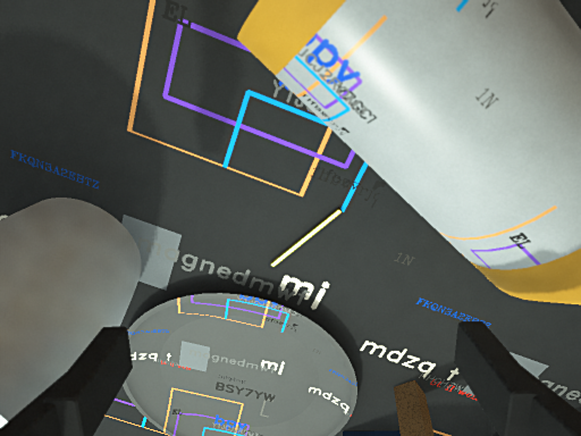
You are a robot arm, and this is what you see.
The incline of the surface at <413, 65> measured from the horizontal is 6 degrees.
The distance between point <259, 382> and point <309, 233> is 11 centimetres.
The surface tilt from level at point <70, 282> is 86 degrees.
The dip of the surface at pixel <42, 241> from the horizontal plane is 85 degrees.
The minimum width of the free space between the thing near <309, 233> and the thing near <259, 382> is 2 centimetres.
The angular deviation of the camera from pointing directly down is 30 degrees.
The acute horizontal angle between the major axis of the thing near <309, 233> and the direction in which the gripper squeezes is 45 degrees.
